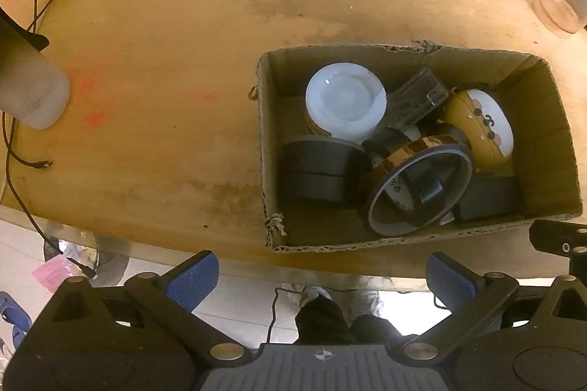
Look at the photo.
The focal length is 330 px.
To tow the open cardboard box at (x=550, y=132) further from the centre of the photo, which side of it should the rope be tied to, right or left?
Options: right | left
right
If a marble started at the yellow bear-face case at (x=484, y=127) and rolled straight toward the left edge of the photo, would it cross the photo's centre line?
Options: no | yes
yes
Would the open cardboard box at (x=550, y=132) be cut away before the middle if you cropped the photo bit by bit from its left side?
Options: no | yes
no
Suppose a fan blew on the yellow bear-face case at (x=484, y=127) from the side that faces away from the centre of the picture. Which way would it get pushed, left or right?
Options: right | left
left
